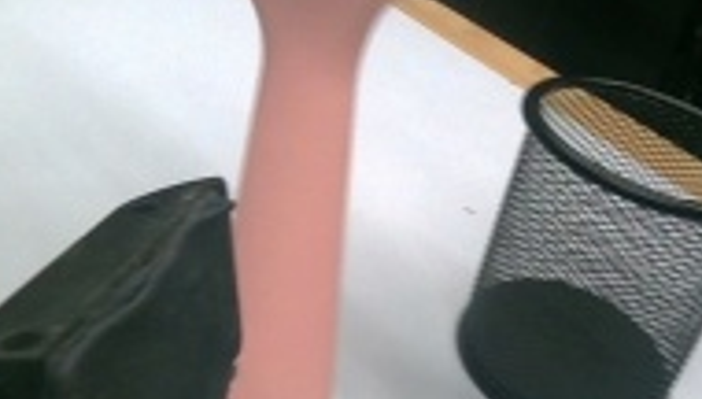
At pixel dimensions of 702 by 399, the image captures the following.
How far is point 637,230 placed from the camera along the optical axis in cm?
22.2

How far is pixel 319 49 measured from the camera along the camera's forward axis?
0.154m

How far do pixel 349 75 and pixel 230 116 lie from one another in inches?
10.14

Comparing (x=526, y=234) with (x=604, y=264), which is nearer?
(x=604, y=264)

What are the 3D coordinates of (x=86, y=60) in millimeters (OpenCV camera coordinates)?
(-128, -70, 427)

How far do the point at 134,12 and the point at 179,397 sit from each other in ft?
1.430

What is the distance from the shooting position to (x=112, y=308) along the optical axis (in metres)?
0.072

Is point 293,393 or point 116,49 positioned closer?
point 293,393

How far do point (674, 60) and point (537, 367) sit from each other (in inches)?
61.04

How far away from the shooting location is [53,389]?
0.065 metres

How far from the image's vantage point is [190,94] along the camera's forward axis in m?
0.420

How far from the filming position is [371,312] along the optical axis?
305 millimetres

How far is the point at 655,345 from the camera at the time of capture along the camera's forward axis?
9.70 inches

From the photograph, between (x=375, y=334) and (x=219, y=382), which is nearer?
(x=219, y=382)

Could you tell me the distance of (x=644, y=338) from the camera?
244 mm

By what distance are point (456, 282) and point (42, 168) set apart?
0.170 meters

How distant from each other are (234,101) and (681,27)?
1.399 metres

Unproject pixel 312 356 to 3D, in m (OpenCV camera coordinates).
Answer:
(-0.007, 0.031, 0.166)

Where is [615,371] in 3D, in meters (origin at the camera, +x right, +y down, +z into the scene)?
(0.085, 0.056, 0.251)

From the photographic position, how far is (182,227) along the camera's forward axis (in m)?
0.086

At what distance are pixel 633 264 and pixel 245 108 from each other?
0.797 ft

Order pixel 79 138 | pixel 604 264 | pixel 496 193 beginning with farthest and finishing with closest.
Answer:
1. pixel 496 193
2. pixel 79 138
3. pixel 604 264

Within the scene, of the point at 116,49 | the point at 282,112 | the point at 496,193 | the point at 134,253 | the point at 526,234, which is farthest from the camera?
the point at 116,49
